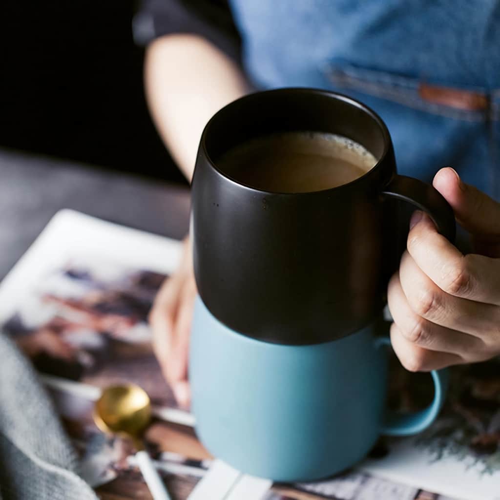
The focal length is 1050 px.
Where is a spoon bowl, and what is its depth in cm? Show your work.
Position in the image: (123, 410)
Edges: (94, 412), (150, 408)
Apparent size = sqrt((150 - 94)^2 + (412 - 408)^2) = 56 px
Physical size ≈ 3.1 cm
Distance = focal length * physical size / apparent size = 1050 * 3.1 / 56 = 58.1 cm
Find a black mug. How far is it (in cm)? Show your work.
Position in the image: (300, 230)
Edges: (278, 342), (326, 92)
Apparent size = sqrt((326 - 278)^2 + (342 - 92)^2) = 255 px
Physical size ≈ 11.1 cm
Distance = focal length * physical size / apparent size = 1050 * 11.1 / 255 = 45.7 cm
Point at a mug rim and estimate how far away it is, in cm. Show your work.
Position in the image: (300, 91)
Edges: (200, 144), (387, 130)
Apparent size = sqrt((387 - 200)^2 + (144 - 130)^2) = 188 px
Physical size ≈ 8.6 cm
Distance = focal length * physical size / apparent size = 1050 * 8.6 / 188 = 48.0 cm
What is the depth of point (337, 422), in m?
0.510
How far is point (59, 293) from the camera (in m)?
0.654
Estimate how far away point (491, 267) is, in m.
0.453
